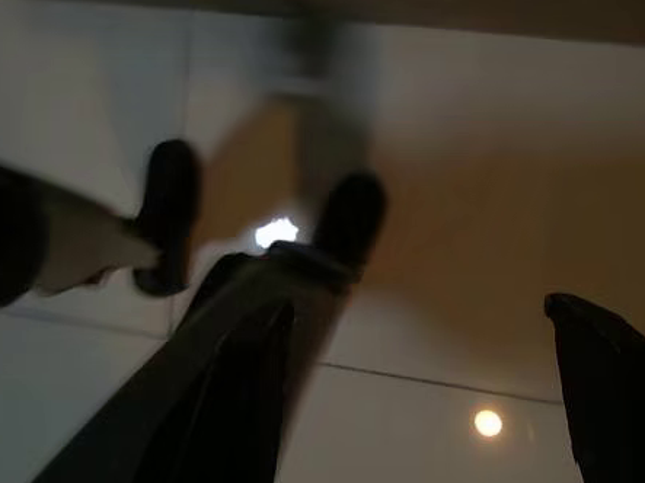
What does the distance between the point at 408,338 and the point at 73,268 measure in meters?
0.379

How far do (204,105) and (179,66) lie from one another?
0.177ft

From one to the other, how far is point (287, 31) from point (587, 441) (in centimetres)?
63.3

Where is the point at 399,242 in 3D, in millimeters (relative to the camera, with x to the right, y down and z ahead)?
(89, 0, 662)

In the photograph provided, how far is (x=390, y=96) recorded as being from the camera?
25.13 inches

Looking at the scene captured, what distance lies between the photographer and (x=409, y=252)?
661 mm

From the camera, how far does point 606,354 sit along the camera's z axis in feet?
0.278

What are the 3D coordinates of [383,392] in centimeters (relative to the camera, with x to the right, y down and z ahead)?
(7.4, 18.0, 70.1)

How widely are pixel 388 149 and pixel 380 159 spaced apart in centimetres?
1.4

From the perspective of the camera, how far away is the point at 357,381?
0.707 m

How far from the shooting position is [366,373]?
2.302ft

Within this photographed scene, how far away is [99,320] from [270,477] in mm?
723

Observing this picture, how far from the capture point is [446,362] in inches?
26.54

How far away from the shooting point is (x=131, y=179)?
73.4 centimetres

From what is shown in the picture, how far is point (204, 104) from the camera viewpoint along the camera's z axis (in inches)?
27.30

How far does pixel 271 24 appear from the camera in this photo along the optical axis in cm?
65.9

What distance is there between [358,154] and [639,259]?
12.92 inches

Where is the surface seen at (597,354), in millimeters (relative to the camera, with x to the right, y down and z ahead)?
(43, 17, 87)
